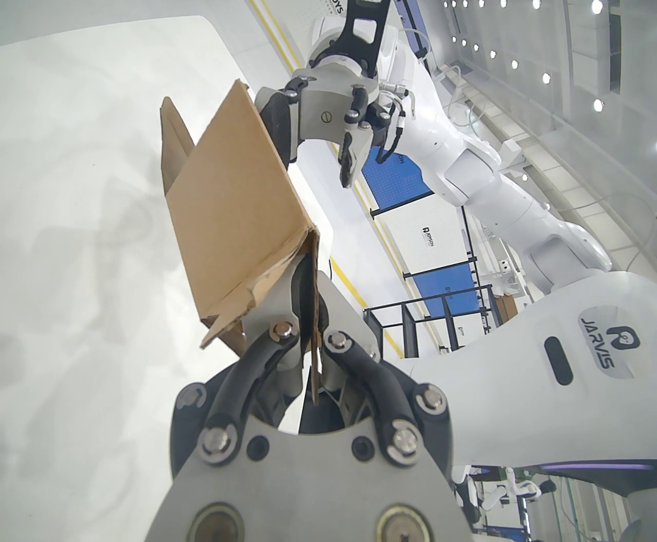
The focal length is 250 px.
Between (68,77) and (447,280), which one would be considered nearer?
(68,77)

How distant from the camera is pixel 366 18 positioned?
0.186 meters

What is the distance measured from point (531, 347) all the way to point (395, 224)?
3450 mm

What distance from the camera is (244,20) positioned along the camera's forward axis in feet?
6.074

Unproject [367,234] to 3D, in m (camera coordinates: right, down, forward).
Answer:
(0.676, -0.521, 3.126)

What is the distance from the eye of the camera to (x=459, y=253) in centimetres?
363.3

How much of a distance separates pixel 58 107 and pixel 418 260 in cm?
414.9

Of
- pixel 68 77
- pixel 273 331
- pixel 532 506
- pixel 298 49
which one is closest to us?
pixel 273 331

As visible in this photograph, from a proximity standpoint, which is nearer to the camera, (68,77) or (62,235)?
(62,235)

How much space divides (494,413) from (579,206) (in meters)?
5.268

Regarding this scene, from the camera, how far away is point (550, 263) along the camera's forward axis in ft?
1.439

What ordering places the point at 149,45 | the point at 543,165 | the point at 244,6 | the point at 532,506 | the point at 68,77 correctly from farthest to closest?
1. the point at 543,165
2. the point at 532,506
3. the point at 244,6
4. the point at 149,45
5. the point at 68,77

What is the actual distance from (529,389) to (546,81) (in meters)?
5.840

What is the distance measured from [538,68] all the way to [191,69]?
5947 mm

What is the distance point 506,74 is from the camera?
438.1cm

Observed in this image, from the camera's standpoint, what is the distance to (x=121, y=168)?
269mm

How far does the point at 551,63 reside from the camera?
3.339 metres

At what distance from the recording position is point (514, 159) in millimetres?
4456

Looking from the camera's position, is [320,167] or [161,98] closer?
[161,98]

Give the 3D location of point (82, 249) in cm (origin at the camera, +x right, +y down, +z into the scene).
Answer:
(-21.9, -2.4, 22.0)

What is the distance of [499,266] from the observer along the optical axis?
3.893 metres

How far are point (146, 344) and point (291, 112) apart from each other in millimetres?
261

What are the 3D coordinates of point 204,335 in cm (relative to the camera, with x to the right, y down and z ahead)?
(-14.1, 7.7, 31.3)
